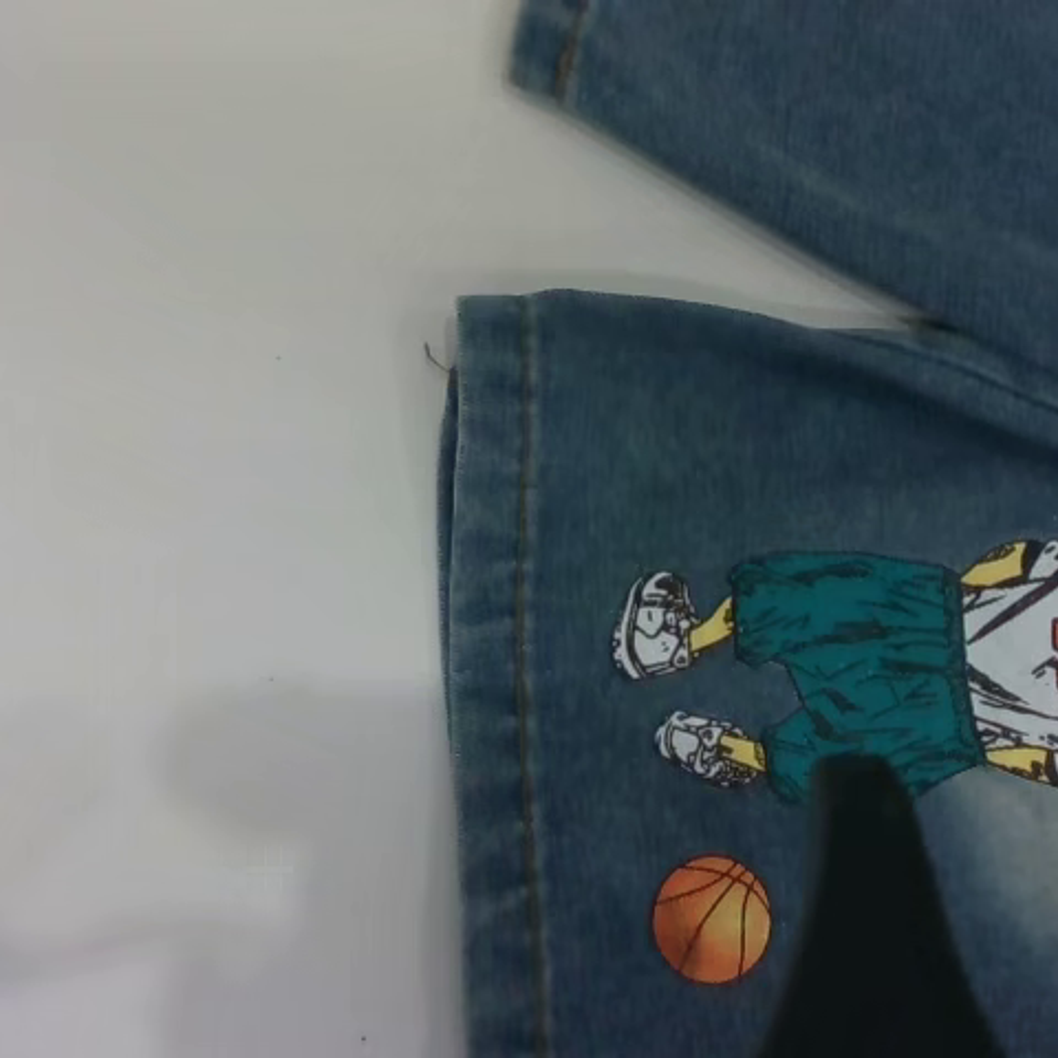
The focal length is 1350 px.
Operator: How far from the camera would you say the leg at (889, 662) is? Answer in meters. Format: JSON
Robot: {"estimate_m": 0.32}
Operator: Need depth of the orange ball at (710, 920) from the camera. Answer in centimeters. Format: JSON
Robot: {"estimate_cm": 30}
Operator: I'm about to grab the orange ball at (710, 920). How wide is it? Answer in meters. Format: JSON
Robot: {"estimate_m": 0.03}
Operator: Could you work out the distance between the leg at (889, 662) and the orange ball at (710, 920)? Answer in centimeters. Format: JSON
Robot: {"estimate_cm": 7}
